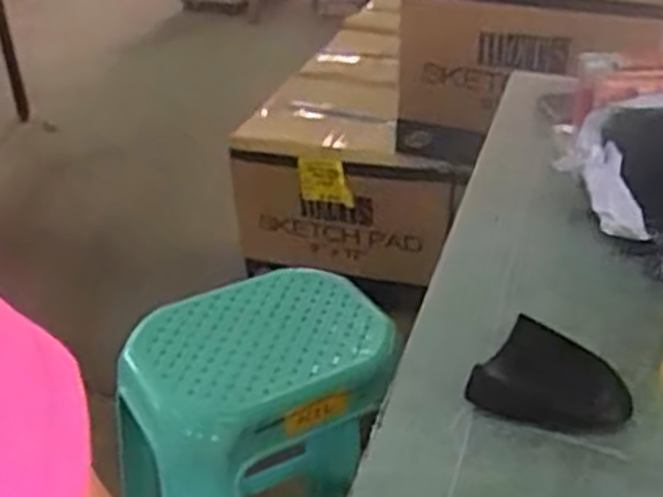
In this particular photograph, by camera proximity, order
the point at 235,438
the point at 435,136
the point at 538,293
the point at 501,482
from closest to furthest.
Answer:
the point at 501,482, the point at 538,293, the point at 235,438, the point at 435,136

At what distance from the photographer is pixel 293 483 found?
5.044 ft

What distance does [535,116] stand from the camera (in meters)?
1.170

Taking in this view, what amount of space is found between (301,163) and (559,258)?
119.1 centimetres

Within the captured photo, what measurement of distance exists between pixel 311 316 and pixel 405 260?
716 mm

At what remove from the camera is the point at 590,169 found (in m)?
0.841

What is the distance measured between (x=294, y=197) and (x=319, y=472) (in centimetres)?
71.8

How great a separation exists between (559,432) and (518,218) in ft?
1.083

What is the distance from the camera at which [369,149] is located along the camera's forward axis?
6.328 feet

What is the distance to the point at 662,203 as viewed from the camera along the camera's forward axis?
864mm

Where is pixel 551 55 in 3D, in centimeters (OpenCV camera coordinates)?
(43.2, -38.1, 171.7)

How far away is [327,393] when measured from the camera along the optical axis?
1.080 metres

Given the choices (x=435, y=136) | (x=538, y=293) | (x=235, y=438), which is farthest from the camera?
(x=435, y=136)

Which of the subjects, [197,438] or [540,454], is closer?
[540,454]

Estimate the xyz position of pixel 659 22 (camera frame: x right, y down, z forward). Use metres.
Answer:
(0.613, -0.424, 1.617)

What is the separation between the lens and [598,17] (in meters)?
1.622

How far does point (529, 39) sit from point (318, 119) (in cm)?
57.7

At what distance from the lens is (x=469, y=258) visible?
2.873ft

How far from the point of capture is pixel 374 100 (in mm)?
2039

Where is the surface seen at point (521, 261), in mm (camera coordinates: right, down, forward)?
(186, 13, 858)

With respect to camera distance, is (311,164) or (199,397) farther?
(311,164)

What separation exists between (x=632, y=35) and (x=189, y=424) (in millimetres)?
1101

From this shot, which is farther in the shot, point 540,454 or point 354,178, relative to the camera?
point 354,178
